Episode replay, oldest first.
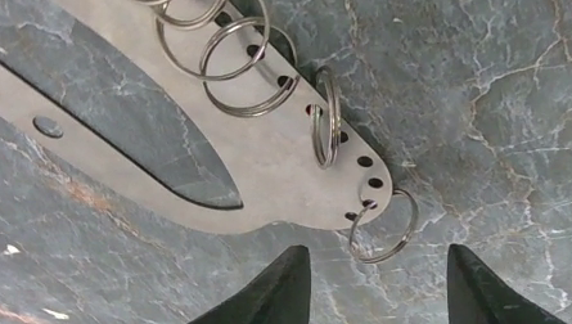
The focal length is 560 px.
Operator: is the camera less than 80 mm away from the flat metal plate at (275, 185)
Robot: No.
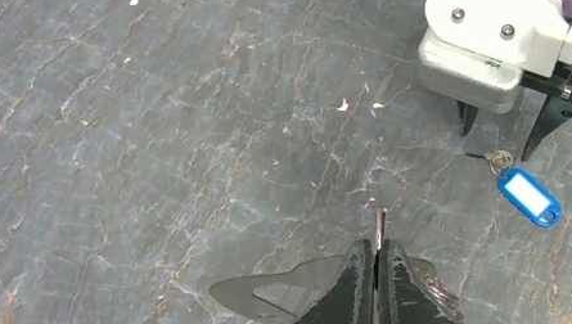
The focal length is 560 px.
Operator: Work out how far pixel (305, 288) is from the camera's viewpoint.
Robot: Approx. 370 mm.
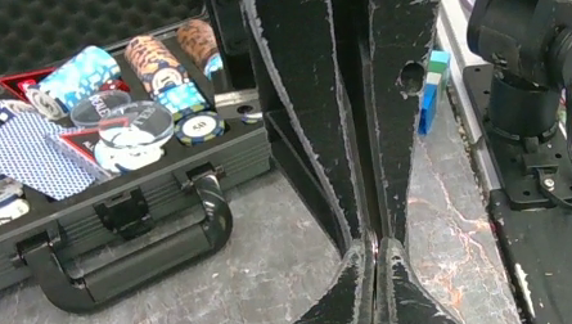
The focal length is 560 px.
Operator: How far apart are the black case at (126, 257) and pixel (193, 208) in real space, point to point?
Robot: Approx. 65 mm.
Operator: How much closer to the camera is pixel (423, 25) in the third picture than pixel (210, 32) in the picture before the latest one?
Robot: 316 mm.
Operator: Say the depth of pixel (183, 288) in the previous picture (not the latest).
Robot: Approx. 388 mm.
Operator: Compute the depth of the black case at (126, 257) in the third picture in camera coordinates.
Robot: Approx. 425 mm.
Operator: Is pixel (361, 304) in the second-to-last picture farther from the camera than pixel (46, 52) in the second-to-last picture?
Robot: No.
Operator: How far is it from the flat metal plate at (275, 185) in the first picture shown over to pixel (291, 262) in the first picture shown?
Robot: Approx. 38 mm.
